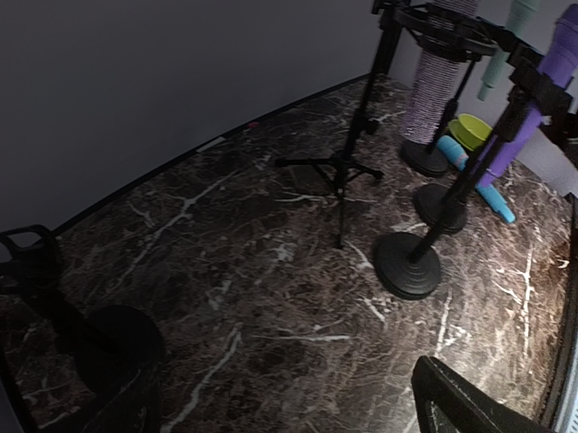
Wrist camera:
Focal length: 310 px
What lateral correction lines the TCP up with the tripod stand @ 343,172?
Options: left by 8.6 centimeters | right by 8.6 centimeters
right by 8.6 centimeters
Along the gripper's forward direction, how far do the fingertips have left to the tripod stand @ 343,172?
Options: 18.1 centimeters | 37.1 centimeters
37.1 centimeters
